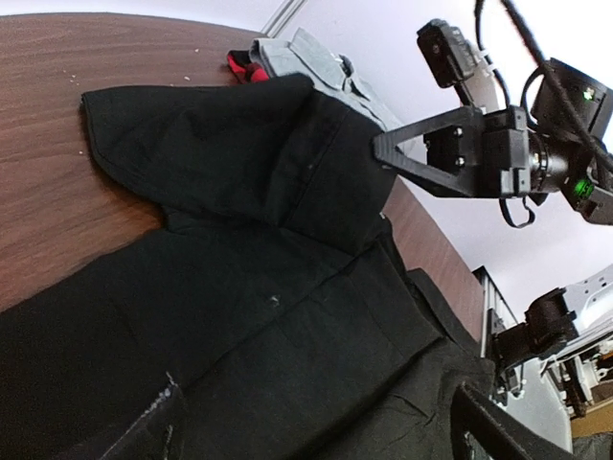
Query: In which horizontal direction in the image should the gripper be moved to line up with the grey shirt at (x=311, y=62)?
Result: Left
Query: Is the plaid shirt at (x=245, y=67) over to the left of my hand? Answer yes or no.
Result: Yes
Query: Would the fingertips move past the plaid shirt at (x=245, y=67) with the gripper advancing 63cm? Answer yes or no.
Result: Yes
